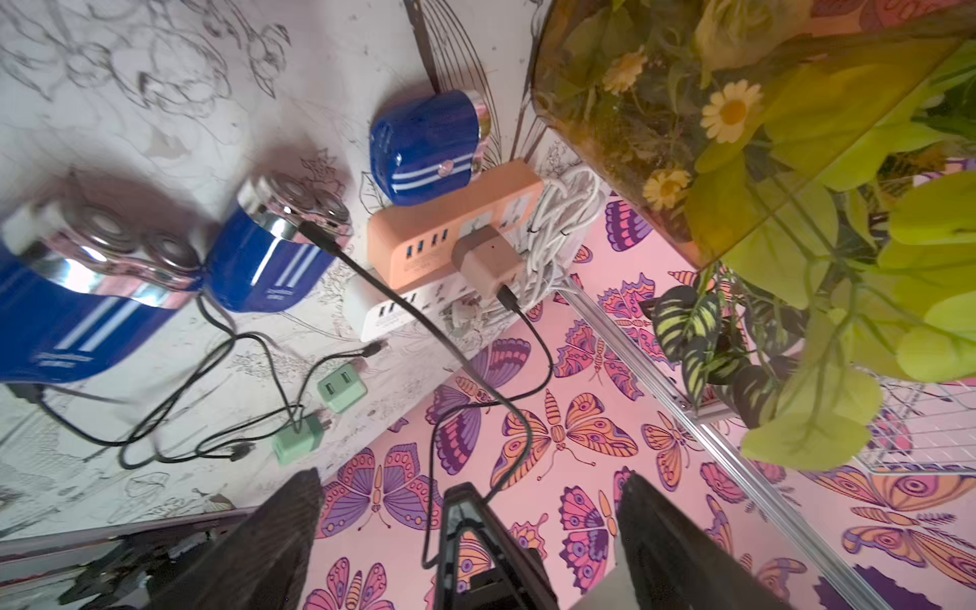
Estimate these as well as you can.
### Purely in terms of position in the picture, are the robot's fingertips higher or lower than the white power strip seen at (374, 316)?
lower

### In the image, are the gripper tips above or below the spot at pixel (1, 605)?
above

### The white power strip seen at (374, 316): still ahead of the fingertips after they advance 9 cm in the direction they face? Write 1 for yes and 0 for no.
1

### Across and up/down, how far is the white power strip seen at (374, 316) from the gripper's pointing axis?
left: 8 cm, down: 4 cm

